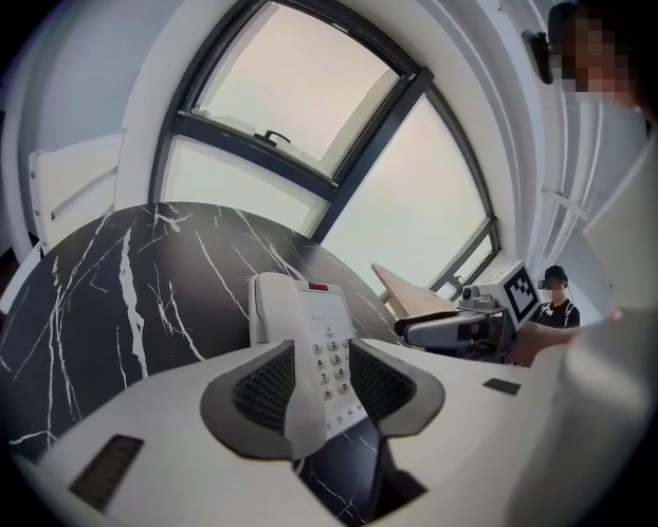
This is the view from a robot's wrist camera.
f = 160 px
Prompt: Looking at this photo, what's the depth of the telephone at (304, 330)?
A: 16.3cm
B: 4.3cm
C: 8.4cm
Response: A

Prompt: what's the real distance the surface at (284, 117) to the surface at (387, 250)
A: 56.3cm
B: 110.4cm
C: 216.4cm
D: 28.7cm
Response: B

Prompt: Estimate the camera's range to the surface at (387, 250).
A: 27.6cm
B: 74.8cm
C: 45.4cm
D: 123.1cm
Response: D

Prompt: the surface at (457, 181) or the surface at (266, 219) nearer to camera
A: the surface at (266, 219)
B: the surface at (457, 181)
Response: A

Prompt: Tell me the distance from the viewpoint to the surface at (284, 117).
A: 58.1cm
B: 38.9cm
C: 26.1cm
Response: A

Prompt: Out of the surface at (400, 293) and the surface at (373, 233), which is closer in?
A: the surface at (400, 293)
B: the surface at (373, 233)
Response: A

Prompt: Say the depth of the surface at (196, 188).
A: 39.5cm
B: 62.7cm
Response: B

